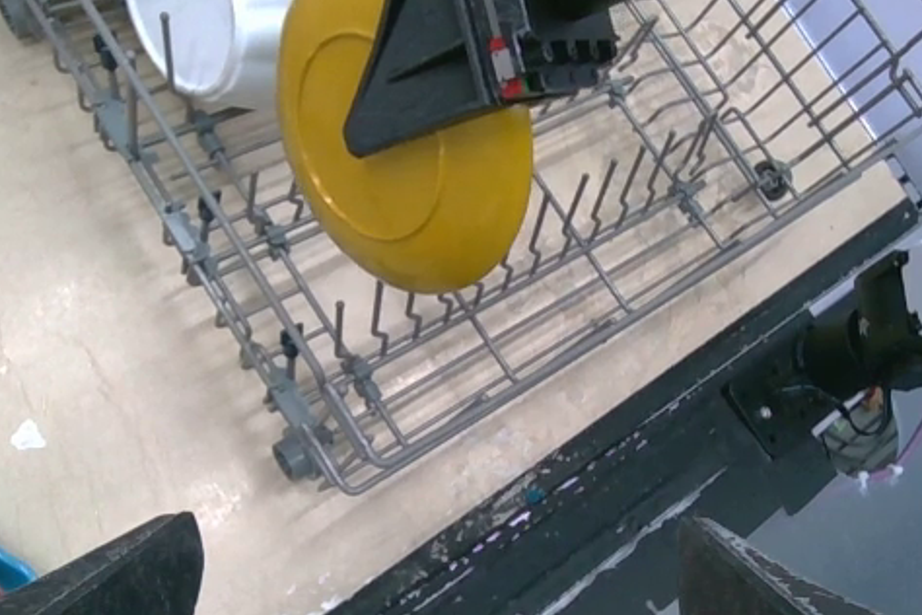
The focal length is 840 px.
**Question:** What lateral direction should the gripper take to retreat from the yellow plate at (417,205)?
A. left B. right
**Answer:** B. right

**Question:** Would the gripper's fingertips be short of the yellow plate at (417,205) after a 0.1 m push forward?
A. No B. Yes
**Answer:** B. Yes

